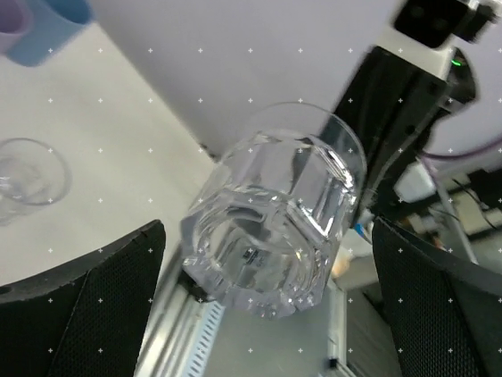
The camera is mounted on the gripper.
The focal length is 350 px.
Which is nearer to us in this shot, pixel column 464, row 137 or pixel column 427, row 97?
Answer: Pixel column 427, row 97
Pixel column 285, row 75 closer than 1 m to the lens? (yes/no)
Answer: Yes
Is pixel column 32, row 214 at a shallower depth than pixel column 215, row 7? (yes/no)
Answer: Yes
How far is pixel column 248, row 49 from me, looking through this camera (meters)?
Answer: 0.755 m
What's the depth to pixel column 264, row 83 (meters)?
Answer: 0.792 m
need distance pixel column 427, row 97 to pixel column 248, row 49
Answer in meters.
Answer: 0.596 m
